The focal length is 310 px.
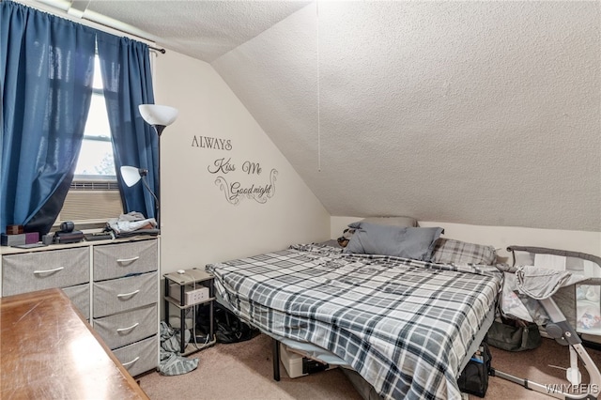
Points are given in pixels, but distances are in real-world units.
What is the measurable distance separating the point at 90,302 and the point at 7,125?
3.74 ft

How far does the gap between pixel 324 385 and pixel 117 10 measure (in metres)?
2.82

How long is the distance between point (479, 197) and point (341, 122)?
141 cm

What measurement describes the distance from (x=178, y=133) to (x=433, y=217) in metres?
2.64

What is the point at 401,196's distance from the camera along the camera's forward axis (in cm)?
328

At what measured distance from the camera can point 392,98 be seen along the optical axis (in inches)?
93.4

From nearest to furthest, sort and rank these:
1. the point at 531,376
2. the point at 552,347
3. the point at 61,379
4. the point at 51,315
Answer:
the point at 61,379
the point at 51,315
the point at 531,376
the point at 552,347

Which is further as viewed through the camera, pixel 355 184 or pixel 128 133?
pixel 355 184

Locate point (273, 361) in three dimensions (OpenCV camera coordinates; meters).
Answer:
(-0.18, 1.09, 2.13)

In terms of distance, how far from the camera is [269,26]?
2283mm

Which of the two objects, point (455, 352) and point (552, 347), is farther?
point (552, 347)

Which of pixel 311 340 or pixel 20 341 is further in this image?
pixel 311 340

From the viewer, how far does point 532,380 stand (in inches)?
84.4

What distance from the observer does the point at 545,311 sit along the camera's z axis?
6.25 ft

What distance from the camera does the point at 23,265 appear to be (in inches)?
64.8

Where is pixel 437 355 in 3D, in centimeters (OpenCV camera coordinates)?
(61, 69, 139)

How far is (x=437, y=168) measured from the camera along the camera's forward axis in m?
2.77

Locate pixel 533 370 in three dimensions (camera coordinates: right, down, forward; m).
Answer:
(1.69, 1.23, 2.27)

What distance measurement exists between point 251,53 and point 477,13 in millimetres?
1649

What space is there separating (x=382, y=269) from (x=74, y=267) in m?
2.23

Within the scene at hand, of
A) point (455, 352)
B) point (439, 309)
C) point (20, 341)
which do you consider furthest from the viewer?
point (439, 309)

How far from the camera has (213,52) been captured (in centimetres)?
270

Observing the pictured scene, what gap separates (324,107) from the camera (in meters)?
2.74
